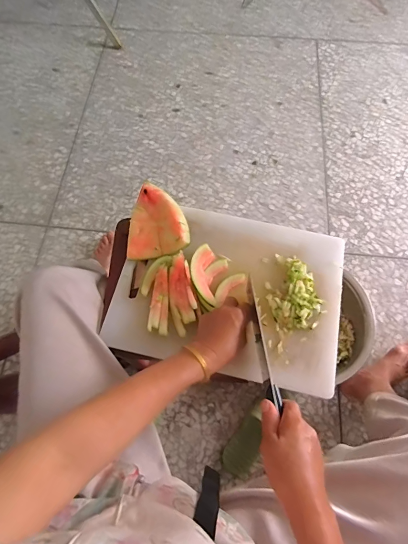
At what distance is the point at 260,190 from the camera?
46.35 inches

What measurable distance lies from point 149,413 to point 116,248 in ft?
1.127

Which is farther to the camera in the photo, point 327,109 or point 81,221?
point 327,109

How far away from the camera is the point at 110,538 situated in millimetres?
226

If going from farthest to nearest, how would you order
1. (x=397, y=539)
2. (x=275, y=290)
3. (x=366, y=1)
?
(x=366, y=1) → (x=275, y=290) → (x=397, y=539)

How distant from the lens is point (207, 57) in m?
1.470

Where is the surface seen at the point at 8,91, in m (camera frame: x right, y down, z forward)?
(-0.818, -0.757, 1.399)

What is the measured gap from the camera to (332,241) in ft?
2.043

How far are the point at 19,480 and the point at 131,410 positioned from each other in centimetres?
12.2

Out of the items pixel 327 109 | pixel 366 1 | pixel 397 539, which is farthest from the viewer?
pixel 366 1

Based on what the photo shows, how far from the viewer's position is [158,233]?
24.42 inches

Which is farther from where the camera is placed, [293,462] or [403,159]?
[403,159]

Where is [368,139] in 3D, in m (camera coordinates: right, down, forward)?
(0.625, -0.506, 1.271)

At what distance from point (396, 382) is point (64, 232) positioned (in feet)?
3.604

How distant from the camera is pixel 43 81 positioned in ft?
4.635

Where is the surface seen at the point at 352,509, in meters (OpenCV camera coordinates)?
(0.199, 0.317, 0.444)

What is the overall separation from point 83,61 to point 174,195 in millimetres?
836

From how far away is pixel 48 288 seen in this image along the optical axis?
1.717 ft

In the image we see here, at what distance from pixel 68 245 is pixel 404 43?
66.98 inches

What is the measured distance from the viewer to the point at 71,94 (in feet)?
4.526

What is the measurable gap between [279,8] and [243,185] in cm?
106.9

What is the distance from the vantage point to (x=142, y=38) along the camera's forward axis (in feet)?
4.955

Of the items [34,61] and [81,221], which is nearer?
[81,221]
